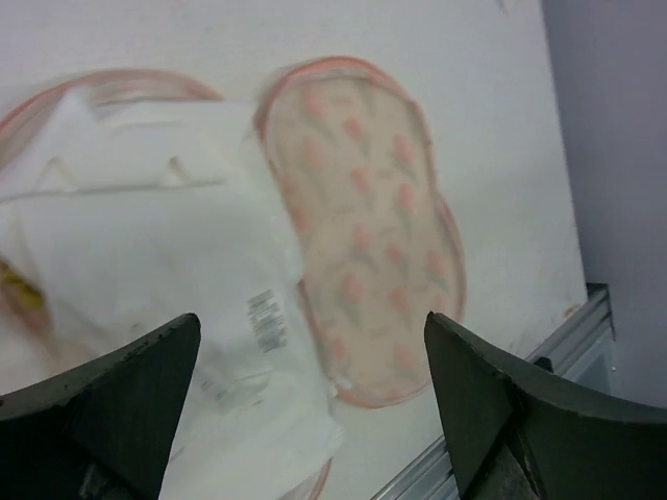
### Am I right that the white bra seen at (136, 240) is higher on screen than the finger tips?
yes

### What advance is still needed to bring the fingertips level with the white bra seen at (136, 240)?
~6.5 cm

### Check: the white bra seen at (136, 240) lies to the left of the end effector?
yes

